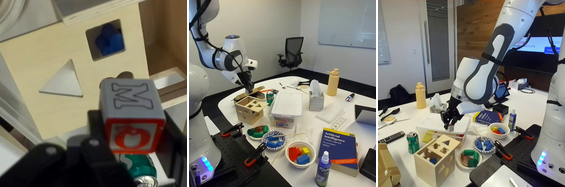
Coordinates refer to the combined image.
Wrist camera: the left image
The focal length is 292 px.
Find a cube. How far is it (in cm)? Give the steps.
Location: (133, 97)
Endpoints: (131, 78), (134, 154)
Size in the image = sqrt((134 - 131)**2 + (154 - 78)**2) = 76 px
Physical size ~ 4.4 cm
Depth = focal length * physical size / size in the image = 292 * 4.4 / 76 = 16.9 cm
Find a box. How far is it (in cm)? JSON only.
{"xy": [27, 60], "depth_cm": 27.2}
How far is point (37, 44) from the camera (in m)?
0.27
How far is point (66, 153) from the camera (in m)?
0.12
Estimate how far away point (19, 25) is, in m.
0.38
